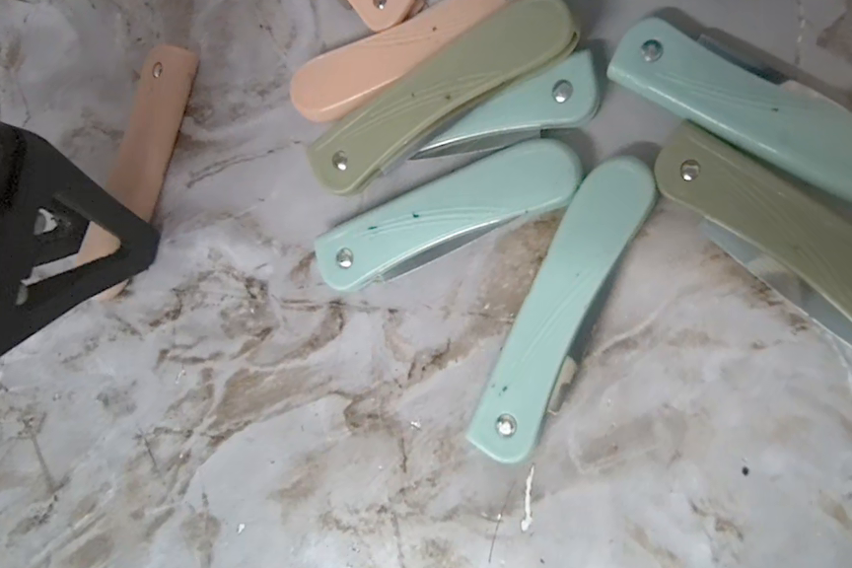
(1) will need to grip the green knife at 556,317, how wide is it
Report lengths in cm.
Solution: about 2.2 centimetres
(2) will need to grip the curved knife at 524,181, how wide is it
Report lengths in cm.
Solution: about 2.2 centimetres
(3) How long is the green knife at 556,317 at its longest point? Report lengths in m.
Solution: about 0.095 metres
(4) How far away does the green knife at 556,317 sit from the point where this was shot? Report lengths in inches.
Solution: about 8.0 inches
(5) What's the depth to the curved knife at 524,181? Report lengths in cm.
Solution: about 21.1 centimetres
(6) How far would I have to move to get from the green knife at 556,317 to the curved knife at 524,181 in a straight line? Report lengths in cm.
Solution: about 4.1 centimetres
